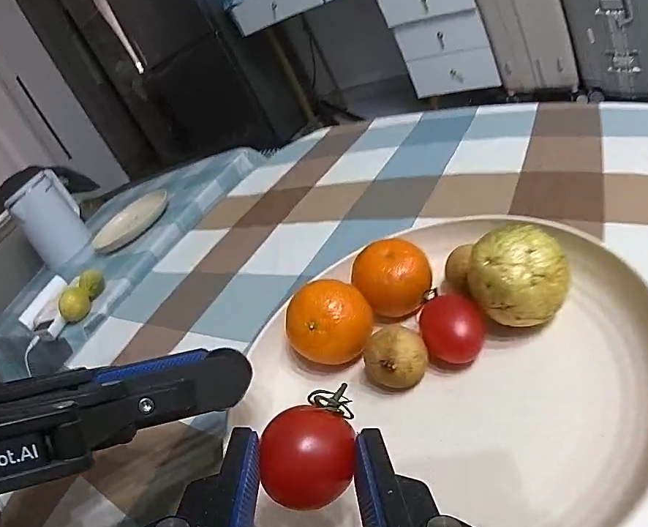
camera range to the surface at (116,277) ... 72.9 centimetres
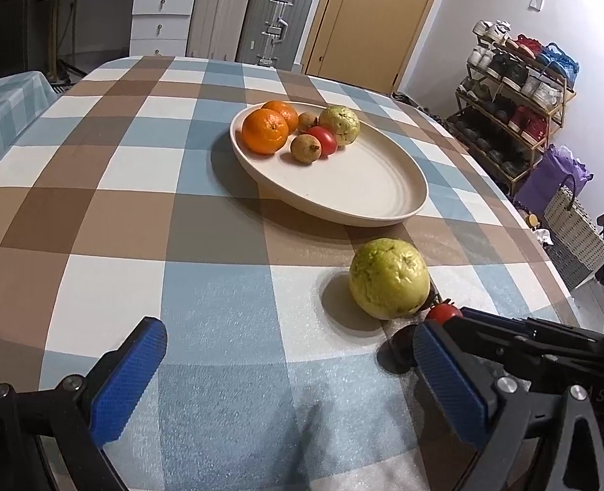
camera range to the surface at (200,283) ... 16.3 centimetres
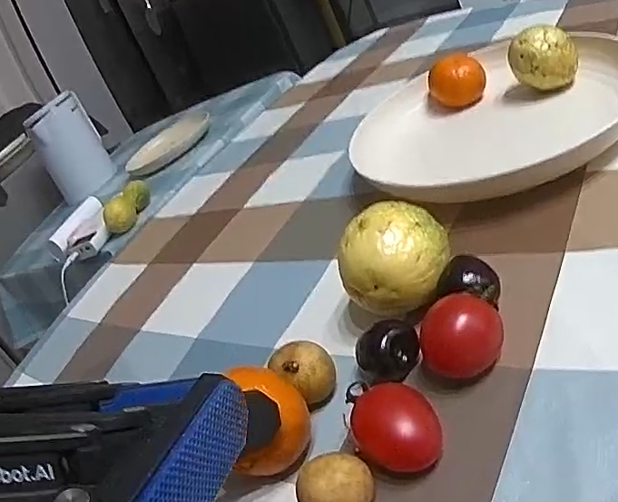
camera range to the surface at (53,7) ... 292.1 centimetres
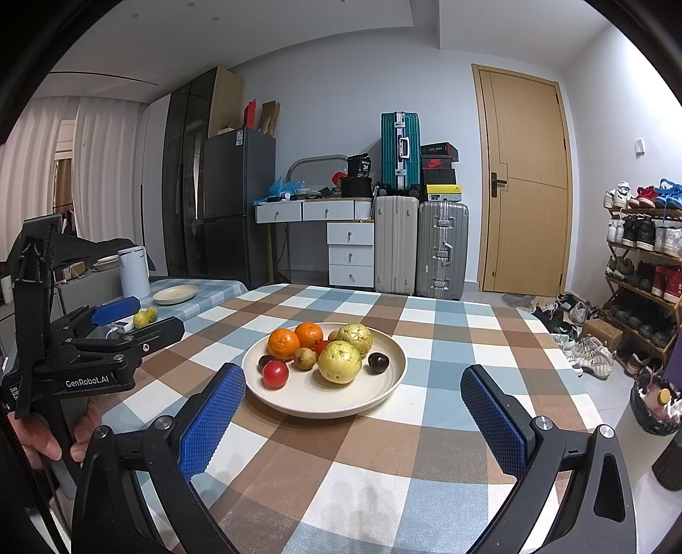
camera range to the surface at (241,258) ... 216.1 centimetres
